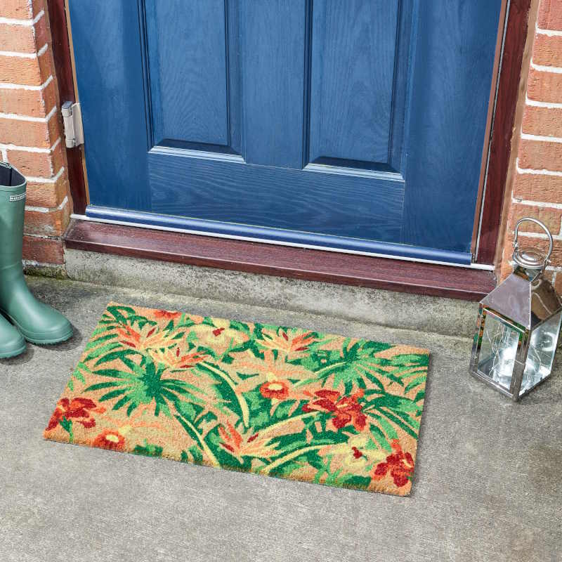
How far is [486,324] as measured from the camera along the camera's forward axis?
6.98 ft

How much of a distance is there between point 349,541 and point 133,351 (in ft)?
2.66

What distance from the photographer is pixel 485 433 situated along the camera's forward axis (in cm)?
204

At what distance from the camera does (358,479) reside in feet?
6.29

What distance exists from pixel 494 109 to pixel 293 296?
0.75m

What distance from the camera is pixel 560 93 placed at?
1965mm

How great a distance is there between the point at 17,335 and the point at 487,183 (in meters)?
1.30

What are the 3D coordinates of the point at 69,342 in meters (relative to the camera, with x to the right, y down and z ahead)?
(-0.58, 0.17, 2.31)

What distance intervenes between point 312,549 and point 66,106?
1.37 m

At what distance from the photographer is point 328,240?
2.40 meters

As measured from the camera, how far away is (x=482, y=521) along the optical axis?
1.83m

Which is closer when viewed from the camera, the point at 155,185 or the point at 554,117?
the point at 554,117

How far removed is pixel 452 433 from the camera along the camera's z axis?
6.73 ft

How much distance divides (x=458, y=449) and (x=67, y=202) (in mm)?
1320

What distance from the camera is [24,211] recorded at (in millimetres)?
2254

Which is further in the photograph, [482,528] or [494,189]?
[494,189]

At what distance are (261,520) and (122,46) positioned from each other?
128 centimetres

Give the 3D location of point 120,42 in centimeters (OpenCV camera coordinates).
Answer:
(-43, -64, 226)

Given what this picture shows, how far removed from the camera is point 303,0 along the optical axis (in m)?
2.09

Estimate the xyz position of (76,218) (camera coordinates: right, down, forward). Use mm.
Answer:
(-614, -186, 2535)

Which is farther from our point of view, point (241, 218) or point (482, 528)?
point (241, 218)
